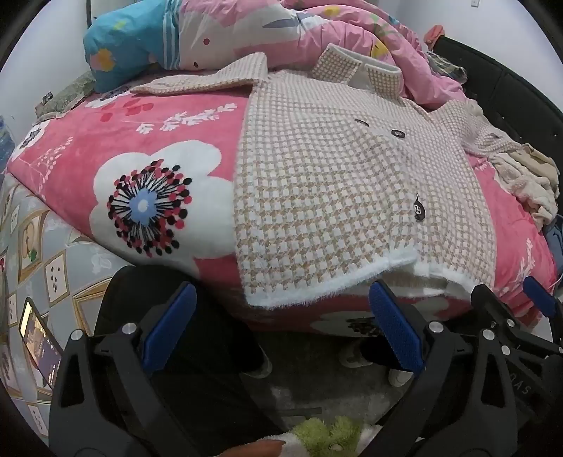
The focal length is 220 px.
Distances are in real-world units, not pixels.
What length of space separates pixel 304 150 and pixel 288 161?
0.106 ft

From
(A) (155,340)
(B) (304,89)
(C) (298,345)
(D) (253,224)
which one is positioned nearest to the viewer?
(A) (155,340)

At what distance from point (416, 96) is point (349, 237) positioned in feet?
1.965

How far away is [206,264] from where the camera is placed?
0.795ft

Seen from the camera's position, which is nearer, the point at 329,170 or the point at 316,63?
the point at 329,170

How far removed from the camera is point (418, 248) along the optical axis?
21.4 centimetres

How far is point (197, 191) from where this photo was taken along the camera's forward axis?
0.777ft

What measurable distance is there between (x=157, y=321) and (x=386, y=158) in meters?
0.298

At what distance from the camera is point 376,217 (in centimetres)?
22.1

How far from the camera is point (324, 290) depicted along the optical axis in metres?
0.208

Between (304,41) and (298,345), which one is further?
(298,345)

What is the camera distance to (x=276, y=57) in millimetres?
459

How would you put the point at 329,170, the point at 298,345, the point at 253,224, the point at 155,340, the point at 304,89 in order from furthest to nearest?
the point at 298,345
the point at 304,89
the point at 329,170
the point at 253,224
the point at 155,340

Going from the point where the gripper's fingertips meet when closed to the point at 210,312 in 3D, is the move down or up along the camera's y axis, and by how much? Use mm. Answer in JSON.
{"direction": "down", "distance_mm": 74}

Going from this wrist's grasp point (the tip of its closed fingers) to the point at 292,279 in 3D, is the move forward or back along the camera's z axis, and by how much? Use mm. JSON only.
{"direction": "forward", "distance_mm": 81}

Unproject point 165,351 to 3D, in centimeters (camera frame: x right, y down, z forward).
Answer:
(-4.9, 5.3, 7.0)

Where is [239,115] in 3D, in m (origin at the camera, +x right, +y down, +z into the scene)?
(-0.076, -0.191, 0.334)

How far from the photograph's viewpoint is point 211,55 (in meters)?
0.453

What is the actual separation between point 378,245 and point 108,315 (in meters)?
0.297

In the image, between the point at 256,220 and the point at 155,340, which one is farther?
the point at 256,220

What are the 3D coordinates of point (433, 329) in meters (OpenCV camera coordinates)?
(0.058, 0.040, 0.062)

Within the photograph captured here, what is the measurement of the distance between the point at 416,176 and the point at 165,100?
51.2cm

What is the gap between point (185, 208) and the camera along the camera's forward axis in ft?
0.752

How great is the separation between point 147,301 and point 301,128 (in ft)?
1.000

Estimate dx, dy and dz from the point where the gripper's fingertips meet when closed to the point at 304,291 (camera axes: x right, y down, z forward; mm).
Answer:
(22, 31, 79)

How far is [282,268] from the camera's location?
212 mm

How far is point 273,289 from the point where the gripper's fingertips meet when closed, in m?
0.088
